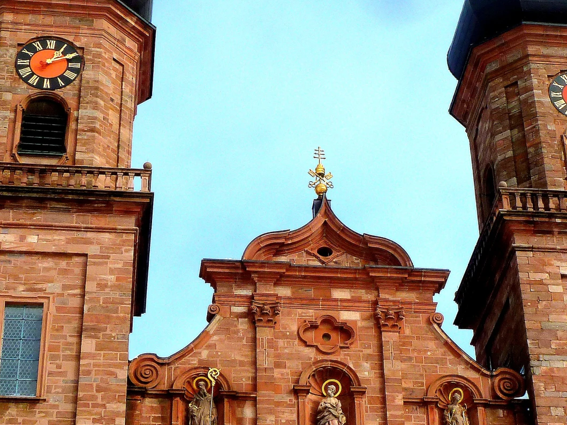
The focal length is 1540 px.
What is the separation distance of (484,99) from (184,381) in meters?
9.22

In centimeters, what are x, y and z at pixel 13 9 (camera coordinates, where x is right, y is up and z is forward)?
(-505, 380, 2883)

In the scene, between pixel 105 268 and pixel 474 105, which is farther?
pixel 474 105

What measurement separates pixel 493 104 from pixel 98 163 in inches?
308

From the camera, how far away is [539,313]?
84.7ft

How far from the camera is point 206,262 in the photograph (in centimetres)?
2609

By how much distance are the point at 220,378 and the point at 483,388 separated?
443 cm

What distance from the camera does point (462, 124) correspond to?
32.8 m

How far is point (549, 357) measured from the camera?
25318 mm

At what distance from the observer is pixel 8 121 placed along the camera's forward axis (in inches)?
1080

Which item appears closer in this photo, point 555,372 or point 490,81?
point 555,372

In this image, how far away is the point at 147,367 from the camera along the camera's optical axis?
82.5ft

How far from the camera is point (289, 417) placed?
2487cm

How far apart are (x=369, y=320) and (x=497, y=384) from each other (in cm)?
241

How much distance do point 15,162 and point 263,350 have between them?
5526 mm

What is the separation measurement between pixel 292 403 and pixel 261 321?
1.56 metres

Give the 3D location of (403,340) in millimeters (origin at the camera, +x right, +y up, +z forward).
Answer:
(2034, -2174, 26051)

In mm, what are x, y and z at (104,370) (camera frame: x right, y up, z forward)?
(-2815, -2484, 24263)

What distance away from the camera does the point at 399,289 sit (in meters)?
26.5

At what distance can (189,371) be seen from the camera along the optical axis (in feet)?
82.4
